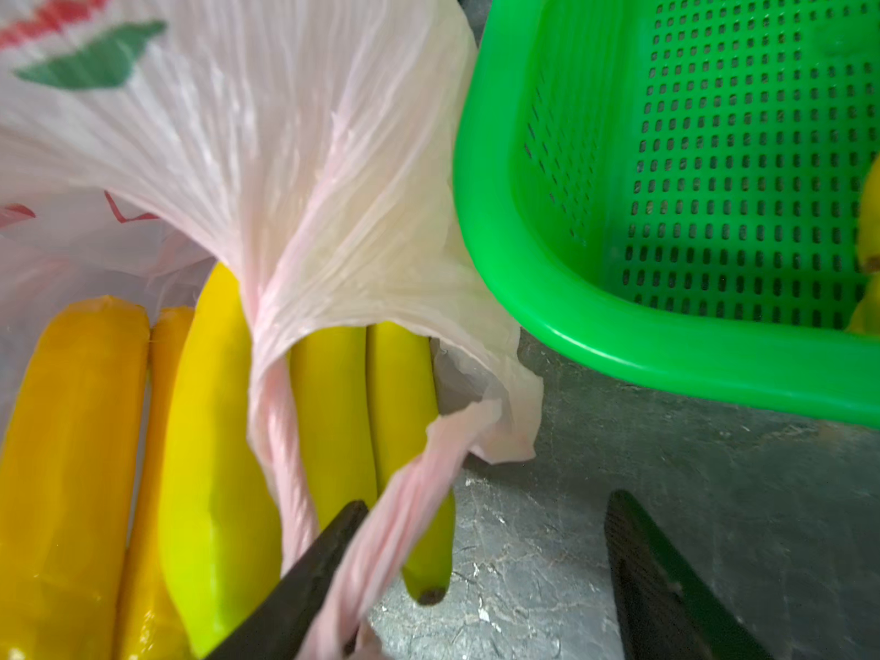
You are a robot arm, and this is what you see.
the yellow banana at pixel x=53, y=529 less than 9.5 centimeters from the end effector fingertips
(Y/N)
N
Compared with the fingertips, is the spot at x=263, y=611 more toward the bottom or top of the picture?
bottom
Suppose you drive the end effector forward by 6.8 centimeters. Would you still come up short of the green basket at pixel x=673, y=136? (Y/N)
Y
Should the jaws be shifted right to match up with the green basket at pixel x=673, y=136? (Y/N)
Y
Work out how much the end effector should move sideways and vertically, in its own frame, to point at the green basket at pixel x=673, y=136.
right 9.8 centimeters and up 8.2 centimeters
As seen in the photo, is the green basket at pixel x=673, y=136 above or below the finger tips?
above
